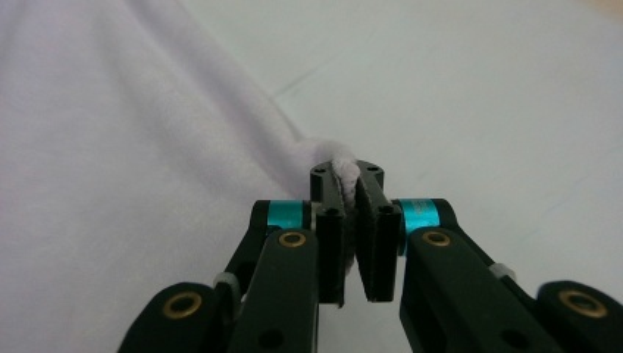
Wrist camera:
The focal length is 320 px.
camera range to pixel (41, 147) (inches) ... 6.8
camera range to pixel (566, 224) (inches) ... 5.6
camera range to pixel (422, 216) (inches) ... 3.2
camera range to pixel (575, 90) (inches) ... 6.9
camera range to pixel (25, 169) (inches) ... 6.6
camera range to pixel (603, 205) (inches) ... 5.7
